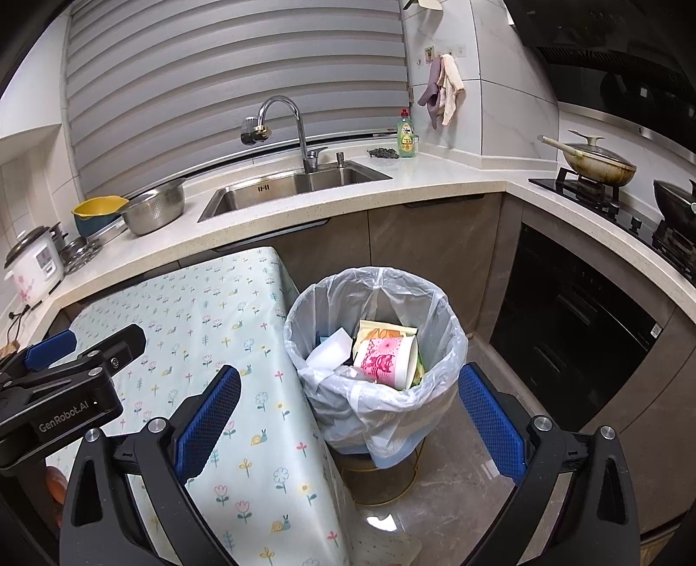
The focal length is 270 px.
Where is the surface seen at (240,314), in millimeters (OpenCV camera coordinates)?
(-177, 34, 411)

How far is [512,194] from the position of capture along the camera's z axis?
2.424 feet

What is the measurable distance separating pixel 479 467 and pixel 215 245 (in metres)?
1.098

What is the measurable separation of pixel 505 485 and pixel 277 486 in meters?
0.930

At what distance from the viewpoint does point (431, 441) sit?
87.0 cm

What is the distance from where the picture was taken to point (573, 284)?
0.597 m

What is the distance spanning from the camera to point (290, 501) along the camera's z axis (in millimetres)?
186

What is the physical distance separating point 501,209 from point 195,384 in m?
0.987

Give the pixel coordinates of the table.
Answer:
[244, 392]

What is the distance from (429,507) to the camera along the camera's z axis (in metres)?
0.666

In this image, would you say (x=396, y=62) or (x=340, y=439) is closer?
(x=340, y=439)

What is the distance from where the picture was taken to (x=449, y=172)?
0.795m

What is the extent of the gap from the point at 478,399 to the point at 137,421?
0.393m

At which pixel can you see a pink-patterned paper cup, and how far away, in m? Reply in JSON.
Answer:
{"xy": [385, 359], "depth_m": 0.375}

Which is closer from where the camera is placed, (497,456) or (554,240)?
(497,456)

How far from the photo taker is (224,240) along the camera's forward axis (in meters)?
0.580

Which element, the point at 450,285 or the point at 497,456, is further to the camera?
the point at 450,285

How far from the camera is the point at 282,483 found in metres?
0.201

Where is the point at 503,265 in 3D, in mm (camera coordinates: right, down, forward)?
(578, -101, 893)
